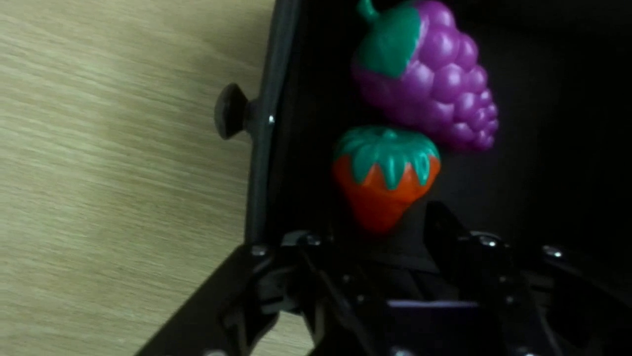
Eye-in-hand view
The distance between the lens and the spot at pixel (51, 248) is 19 centimetres.
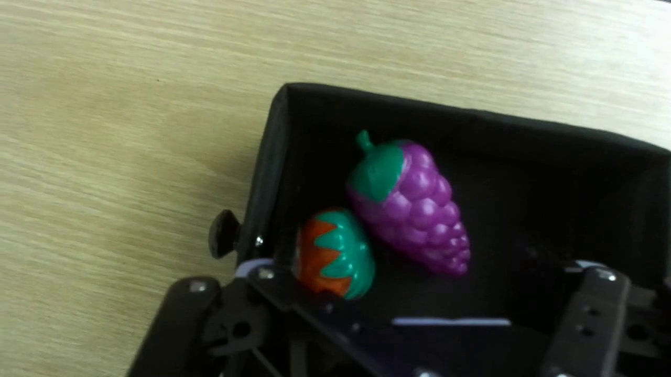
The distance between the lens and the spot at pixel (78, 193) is 22 centimetres.
